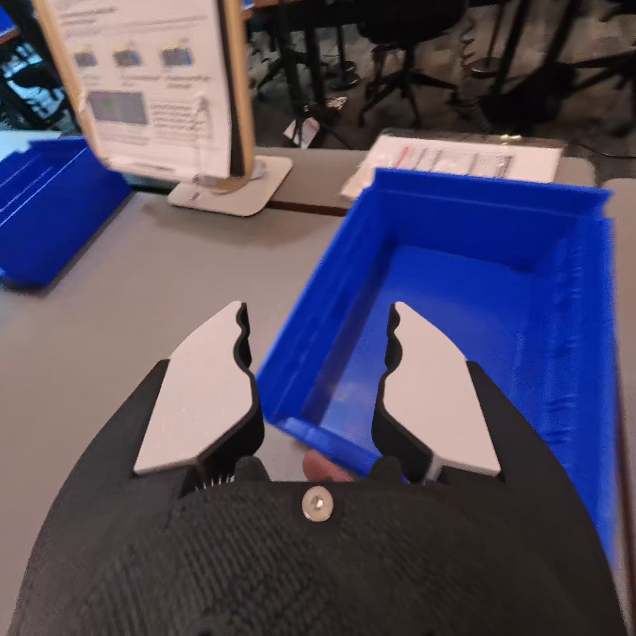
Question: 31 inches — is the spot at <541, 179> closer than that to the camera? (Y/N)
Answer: Y

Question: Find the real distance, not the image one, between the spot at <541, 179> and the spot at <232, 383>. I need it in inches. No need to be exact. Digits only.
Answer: 20

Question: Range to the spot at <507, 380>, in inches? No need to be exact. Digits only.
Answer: 10

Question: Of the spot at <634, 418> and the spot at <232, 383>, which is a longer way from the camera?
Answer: spot at <634, 418>

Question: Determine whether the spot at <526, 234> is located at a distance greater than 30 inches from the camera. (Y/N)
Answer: N

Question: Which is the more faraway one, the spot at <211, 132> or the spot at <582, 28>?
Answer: spot at <582, 28>

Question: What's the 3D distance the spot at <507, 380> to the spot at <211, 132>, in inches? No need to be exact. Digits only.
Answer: 17

